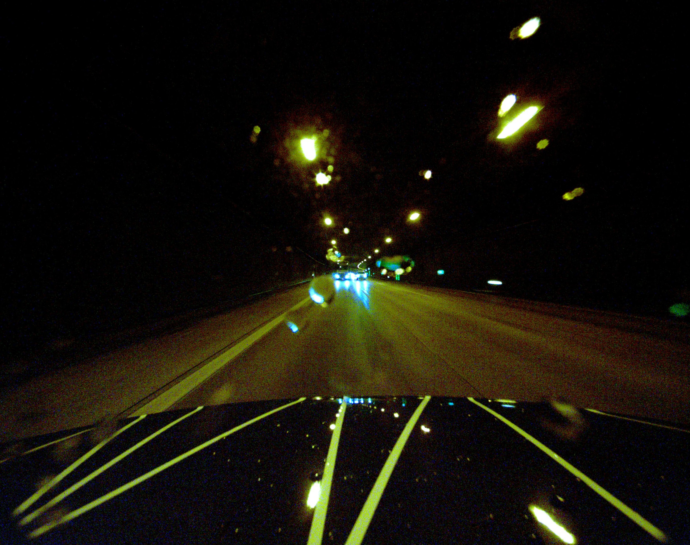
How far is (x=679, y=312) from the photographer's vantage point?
24.0 ft

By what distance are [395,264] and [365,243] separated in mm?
17832

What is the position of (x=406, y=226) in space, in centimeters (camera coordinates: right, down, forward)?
(557, -453, 2248)

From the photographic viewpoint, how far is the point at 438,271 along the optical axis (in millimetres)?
26364

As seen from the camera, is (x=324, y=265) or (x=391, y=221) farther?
(x=324, y=265)

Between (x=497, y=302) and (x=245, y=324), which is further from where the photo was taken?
(x=497, y=302)

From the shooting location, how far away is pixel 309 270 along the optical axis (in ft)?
133

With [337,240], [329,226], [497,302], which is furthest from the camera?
[337,240]

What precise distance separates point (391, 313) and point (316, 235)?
1958 centimetres

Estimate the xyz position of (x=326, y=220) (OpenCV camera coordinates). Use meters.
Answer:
(-1.59, -4.44, 19.75)

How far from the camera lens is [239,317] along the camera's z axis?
936 centimetres

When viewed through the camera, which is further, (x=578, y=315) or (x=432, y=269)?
(x=432, y=269)

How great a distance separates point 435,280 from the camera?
27.3m

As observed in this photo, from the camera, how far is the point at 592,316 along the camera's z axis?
801 cm

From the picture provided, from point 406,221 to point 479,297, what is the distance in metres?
8.65

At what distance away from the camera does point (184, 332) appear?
720 cm

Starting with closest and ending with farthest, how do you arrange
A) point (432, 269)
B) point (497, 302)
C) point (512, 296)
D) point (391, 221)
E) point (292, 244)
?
point (497, 302), point (512, 296), point (391, 221), point (292, 244), point (432, 269)

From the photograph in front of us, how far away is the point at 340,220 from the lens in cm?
2020

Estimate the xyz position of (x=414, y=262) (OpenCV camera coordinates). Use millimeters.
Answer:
(9990, -1846, 35718)

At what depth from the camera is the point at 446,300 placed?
13.3 m

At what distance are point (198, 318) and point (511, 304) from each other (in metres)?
13.2

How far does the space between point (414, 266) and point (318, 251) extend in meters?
16.8

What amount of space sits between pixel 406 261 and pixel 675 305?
3277 cm
